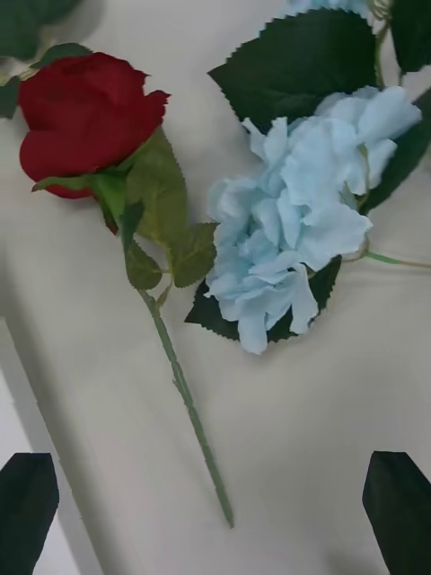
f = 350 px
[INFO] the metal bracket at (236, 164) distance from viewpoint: No metal bracket in this image
[INFO] depth to point (270, 361): 263 mm
[INFO] point (318, 99) depth (from camera): 214 mm
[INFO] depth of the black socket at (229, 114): Can't see any black socket
